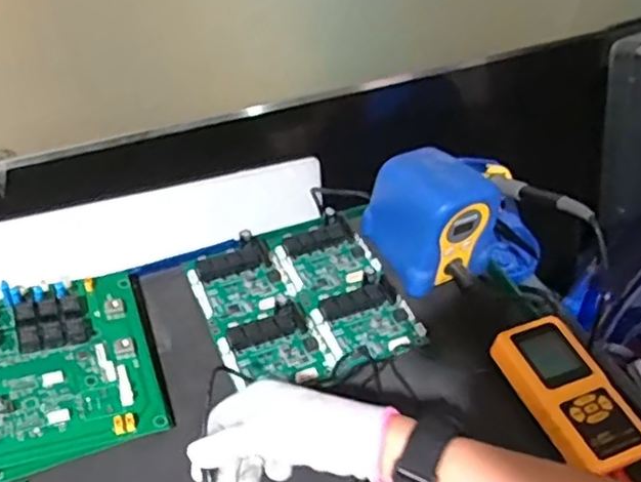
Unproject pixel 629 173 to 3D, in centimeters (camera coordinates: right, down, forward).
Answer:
(45.9, -9.2, 103.9)

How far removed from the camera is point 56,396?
515mm

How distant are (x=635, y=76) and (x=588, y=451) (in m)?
0.643

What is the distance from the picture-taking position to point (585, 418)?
533 mm

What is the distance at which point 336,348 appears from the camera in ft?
1.957

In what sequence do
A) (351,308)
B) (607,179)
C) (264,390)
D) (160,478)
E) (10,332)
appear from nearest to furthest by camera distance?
(264,390), (160,478), (10,332), (351,308), (607,179)

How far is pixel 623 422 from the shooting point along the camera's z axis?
1.758 feet

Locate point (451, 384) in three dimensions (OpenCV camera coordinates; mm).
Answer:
(115, 129, 577)

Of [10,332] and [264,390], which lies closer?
[264,390]

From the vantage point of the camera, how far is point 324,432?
1.342 ft

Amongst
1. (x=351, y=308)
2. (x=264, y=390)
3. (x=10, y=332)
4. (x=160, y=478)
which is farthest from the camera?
(x=351, y=308)

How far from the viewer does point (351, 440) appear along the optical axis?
402mm

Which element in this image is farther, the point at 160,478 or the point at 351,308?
the point at 351,308

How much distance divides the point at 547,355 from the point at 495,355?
0.149 ft

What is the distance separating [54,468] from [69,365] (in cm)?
8.8

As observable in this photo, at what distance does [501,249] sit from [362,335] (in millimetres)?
217

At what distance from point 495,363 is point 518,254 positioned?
0.183m

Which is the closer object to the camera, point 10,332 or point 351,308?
point 10,332

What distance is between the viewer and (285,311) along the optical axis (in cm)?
61.5

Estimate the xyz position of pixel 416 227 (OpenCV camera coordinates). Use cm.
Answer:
(8.5, -0.9, 60.9)

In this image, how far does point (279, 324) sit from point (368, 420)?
211mm

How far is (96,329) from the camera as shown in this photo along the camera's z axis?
0.566 metres

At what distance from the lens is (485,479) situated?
35.0cm
